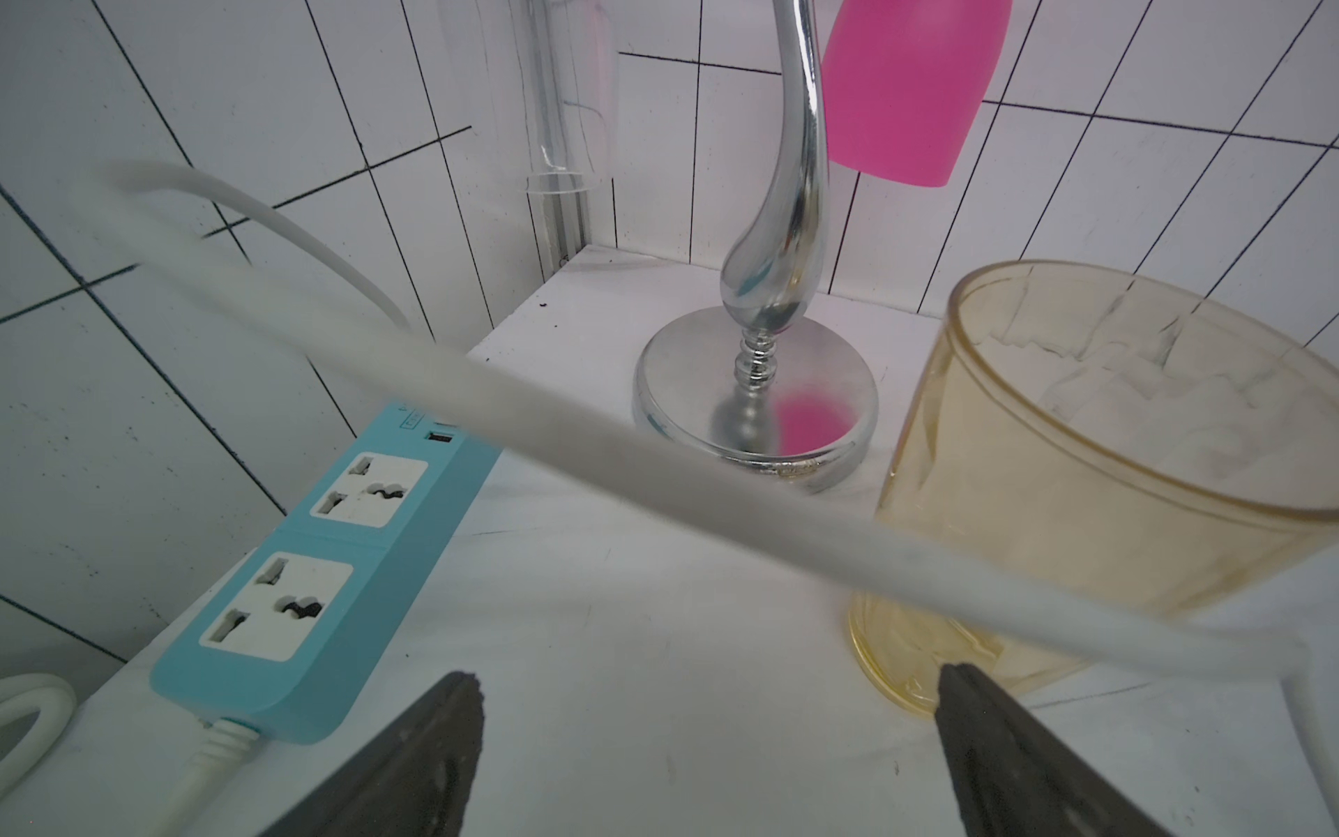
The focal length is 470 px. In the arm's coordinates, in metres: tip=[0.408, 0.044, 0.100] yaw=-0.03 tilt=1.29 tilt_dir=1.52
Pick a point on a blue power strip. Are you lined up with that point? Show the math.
Blue power strip: at (305, 580)
Where the gripper would land, going straight down: (675, 789)
Offset right in the picture: about -0.136 m
Offset up in the picture: about 0.051 m
Picture right, in the arm's axes = (cos(yaw), sin(yaw)) = (cos(-0.03), sin(-0.03)) = (1.000, -0.030)
Picture up, in the arm's axes = (-sin(yaw), cos(yaw)) = (0.030, 1.000)
Move = offset right * picture right + offset up * picture up = -0.136 * (1.000, -0.030) + 0.051 * (0.030, 1.000) = (-0.134, 0.055) m
Target = tip + move = (0.408, 0.044) + (-0.134, 0.055) = (0.274, 0.099) m
Distance to move = sqrt((-0.134)^2 + 0.055^2) = 0.145 m
Lined up (within 0.02 m)? 0.145 >= 0.02, so no
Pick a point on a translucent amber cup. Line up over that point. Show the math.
Translucent amber cup: at (1087, 508)
Where the gripper would land, going straight down: (675, 789)
Offset right in the picture: about 0.066 m
Offset up in the picture: about 0.015 m
Picture right, in the arm's axes = (cos(yaw), sin(yaw)) = (cos(-0.03), sin(-0.03)) = (1.000, -0.030)
Picture up, in the arm's axes = (-sin(yaw), cos(yaw)) = (0.030, 1.000)
Move = offset right * picture right + offset up * picture up = 0.066 * (1.000, -0.030) + 0.015 * (0.030, 1.000) = (0.066, 0.013) m
Target = tip + move = (0.408, 0.044) + (0.066, 0.013) = (0.474, 0.057) m
Distance to move = sqrt(0.066^2 + 0.013^2) = 0.067 m
Already lined up (within 0.02 m)? 0.067 >= 0.02, so no
